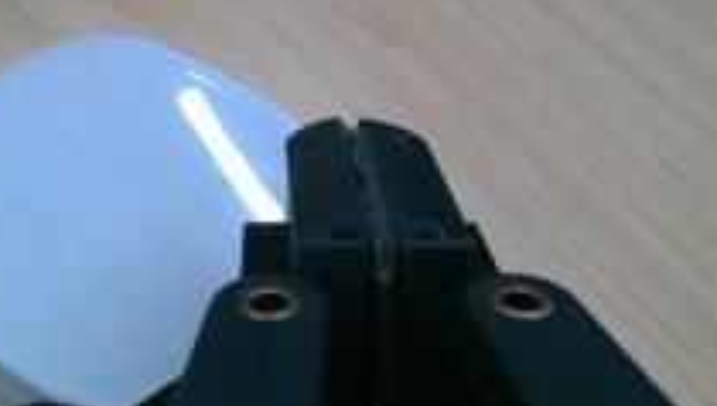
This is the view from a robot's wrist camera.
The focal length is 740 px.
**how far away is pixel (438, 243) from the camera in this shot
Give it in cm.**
Around 8.0 cm.

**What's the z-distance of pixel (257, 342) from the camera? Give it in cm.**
Around 6.6 cm.

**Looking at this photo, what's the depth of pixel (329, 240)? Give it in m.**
Around 0.081 m.

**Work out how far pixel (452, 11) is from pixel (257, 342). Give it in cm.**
Around 34.2 cm.

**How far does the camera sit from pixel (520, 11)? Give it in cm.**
Around 39.4 cm.

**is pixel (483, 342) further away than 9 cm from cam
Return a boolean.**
False

